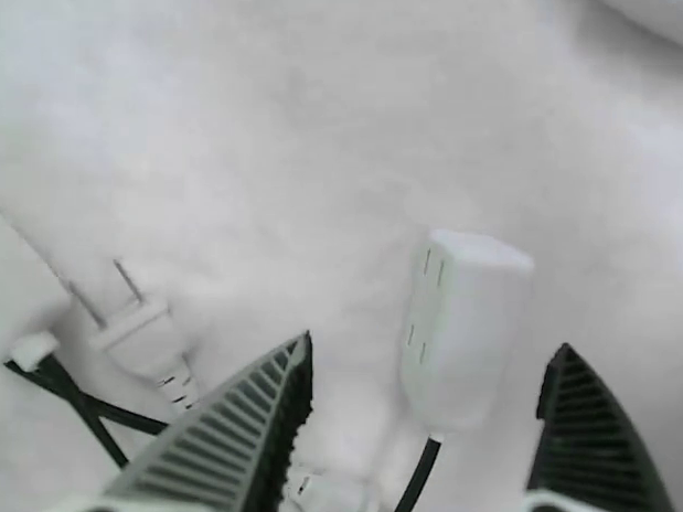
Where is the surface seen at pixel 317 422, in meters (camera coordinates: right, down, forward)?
(-0.008, 0.052, 0.157)

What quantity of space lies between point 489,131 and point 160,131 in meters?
0.084

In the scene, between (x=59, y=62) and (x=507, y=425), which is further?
(x=507, y=425)

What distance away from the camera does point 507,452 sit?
16.1cm

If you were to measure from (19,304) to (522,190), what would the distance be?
0.140 metres

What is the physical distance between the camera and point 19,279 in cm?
13.6

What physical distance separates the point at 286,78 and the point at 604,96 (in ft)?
0.257

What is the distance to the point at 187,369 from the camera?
0.491 feet

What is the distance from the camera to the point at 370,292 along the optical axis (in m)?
0.143

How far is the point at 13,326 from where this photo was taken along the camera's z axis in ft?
0.456

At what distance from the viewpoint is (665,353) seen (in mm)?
149

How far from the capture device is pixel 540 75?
12.4 centimetres

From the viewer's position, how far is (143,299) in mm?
140

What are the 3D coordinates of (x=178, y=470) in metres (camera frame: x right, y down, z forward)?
(-0.028, 0.037, 0.086)

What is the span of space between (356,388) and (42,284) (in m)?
0.094

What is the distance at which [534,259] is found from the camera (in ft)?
0.458

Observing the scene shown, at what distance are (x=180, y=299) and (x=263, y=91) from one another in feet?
0.205

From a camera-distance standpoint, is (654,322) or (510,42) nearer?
(510,42)

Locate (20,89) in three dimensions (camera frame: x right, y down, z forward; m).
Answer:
(-0.081, -0.042, 0.124)

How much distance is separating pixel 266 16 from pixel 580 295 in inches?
4.39

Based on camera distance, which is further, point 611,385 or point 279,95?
point 611,385
